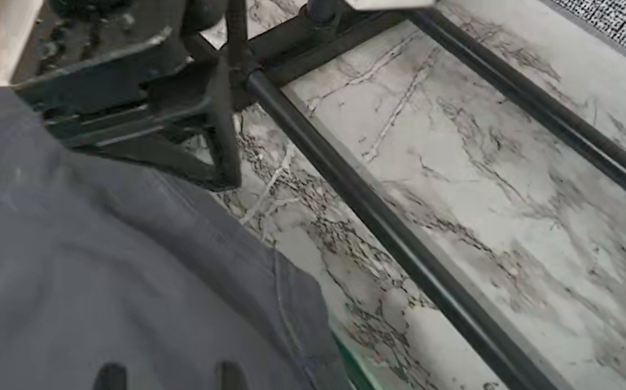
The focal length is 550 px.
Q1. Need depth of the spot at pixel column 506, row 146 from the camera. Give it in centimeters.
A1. 46.4 cm.

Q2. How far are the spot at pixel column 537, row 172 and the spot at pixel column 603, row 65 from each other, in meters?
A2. 0.133 m.

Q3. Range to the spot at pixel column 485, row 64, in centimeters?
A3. 48.1 cm.

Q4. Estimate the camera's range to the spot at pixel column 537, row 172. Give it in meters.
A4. 0.456 m.

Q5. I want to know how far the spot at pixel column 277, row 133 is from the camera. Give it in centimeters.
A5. 43.7 cm.

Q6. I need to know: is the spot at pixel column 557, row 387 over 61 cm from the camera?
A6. No.

